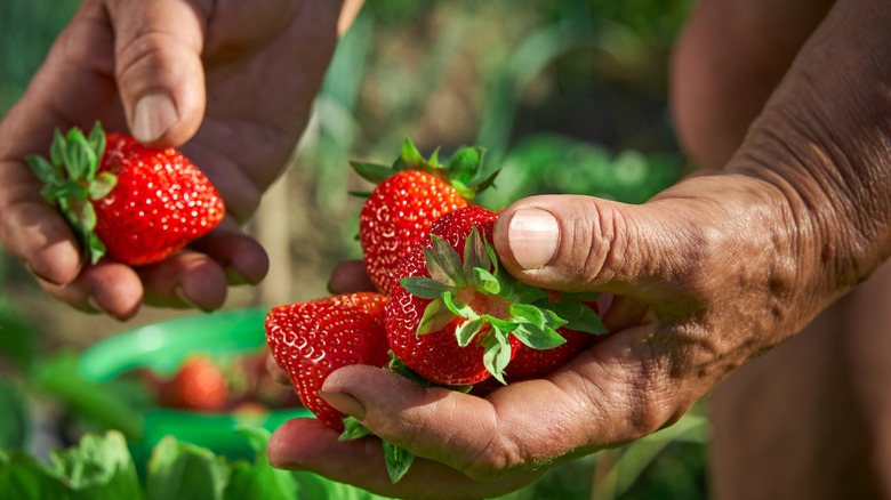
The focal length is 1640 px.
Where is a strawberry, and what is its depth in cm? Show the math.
Location: (470, 307)
Endpoints: (394, 287), (600, 332)
Size in the image = √((600 - 394)² + (332 - 287)²) = 211 px
Actual size ≈ 6.0 cm
Distance from the camera = focal length × actual size / size in the image = 1640 × 6.0 / 211 = 46.6 cm
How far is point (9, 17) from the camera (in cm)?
112.4
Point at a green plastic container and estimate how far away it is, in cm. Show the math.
Location: (169, 359)
Endpoints: (98, 343), (311, 416)
Size in the image = √((311 - 98)² + (416 - 343)²) = 225 px
Actual size ≈ 12.7 cm
Distance from the camera = focal length × actual size / size in the image = 1640 × 12.7 / 225 = 92.6 cm
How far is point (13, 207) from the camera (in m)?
0.594
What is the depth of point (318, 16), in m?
0.695
